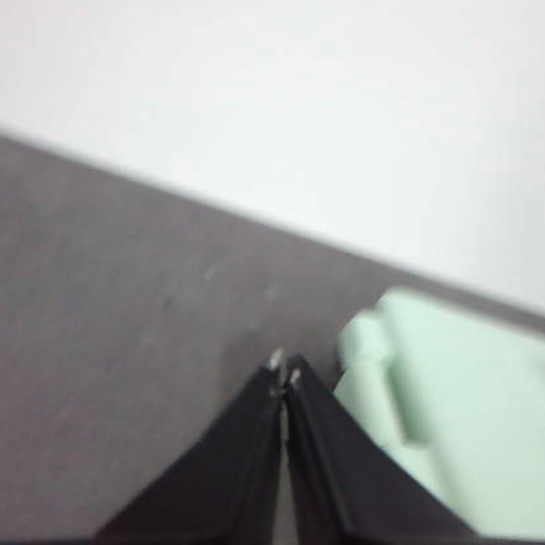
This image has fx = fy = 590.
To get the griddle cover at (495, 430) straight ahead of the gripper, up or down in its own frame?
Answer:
Down
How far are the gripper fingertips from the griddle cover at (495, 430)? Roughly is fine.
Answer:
About 22 cm
